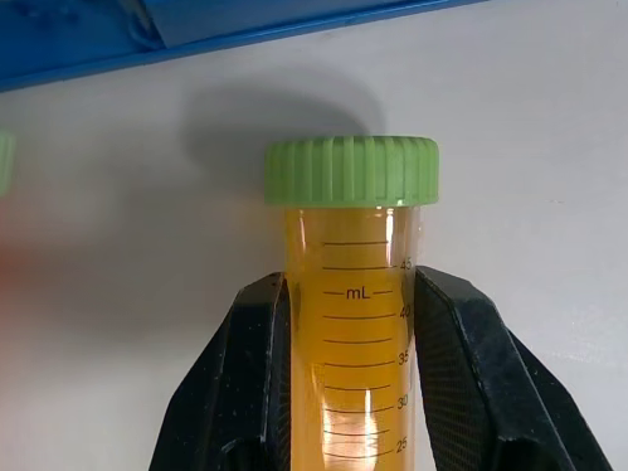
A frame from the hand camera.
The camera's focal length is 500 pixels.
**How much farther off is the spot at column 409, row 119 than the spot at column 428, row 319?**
0.022 meters.

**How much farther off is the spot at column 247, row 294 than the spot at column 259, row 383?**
0.024 meters.

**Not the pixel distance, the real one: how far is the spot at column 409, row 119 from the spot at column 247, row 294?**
0.055 meters.

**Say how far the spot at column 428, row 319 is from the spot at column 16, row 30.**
0.088 meters.

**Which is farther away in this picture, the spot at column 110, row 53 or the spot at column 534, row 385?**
The spot at column 110, row 53.

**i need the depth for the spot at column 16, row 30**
0.084 meters.

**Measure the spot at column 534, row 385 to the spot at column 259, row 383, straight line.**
0.036 meters.

